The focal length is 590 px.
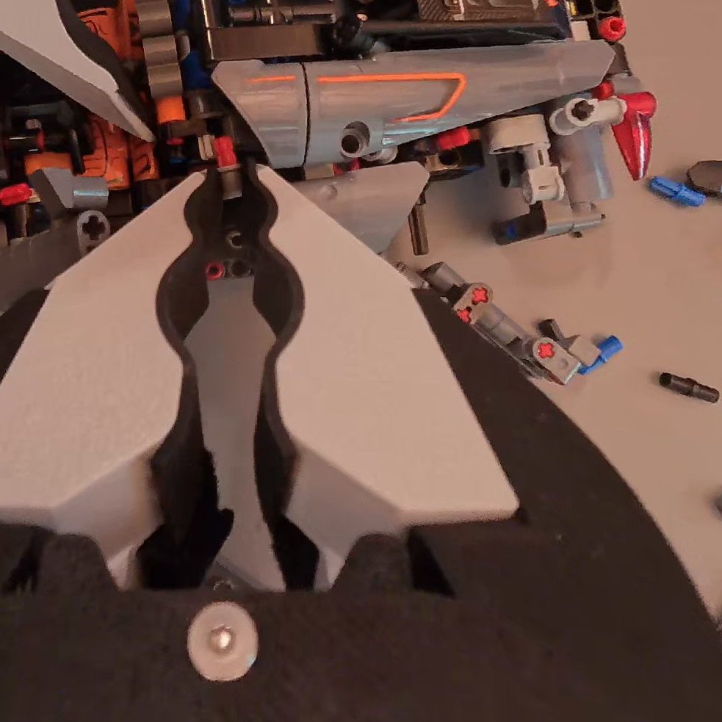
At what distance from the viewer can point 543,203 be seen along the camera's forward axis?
170 mm

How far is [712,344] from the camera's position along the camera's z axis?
0.742 feet

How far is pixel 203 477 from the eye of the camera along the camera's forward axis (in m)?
0.193

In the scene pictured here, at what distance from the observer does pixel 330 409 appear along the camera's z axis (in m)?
0.079

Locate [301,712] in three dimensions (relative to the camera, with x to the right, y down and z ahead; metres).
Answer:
(-0.006, 0.026, 0.052)

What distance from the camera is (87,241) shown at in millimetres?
134

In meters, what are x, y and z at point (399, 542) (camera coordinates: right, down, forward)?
(0.003, 0.017, 0.068)

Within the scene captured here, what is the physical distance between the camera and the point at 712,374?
0.227 meters

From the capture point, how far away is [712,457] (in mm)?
230

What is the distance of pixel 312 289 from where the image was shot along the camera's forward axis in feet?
0.311

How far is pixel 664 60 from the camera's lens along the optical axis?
0.701 feet
